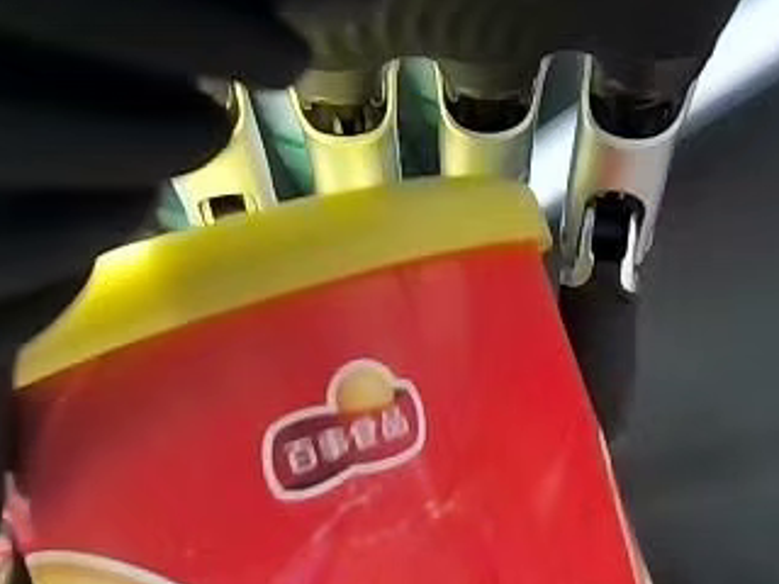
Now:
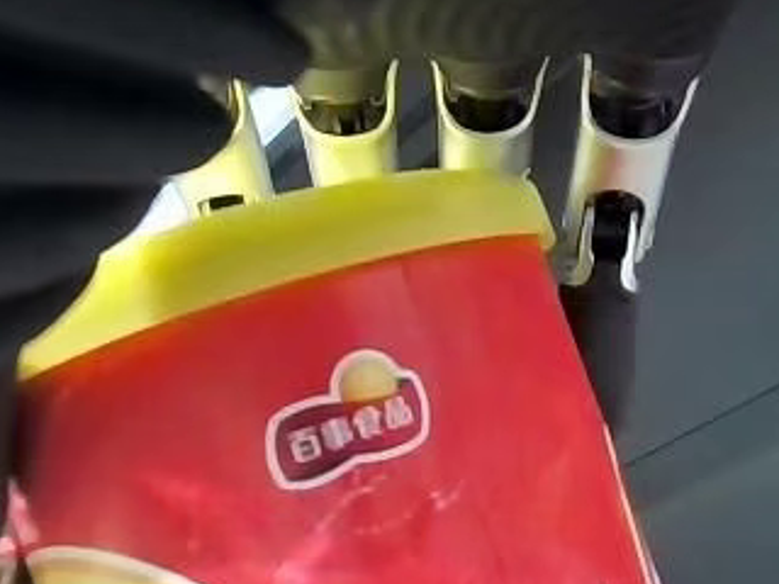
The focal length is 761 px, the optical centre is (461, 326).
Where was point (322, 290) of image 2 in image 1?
moved
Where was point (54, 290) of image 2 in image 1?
on the gripper
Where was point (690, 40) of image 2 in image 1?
on the gripper
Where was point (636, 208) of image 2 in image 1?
on the gripper
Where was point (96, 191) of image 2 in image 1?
on the gripper
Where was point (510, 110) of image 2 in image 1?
on the gripper
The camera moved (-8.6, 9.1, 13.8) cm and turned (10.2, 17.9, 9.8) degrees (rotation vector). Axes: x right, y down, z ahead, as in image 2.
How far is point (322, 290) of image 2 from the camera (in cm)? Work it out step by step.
Match in image 1: it moved, so can't triangulate
Depth ~ 10.4 cm
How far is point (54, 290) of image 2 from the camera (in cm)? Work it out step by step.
Match in image 1: it moves with the camera, so can't triangulate
Depth ~ 7.7 cm
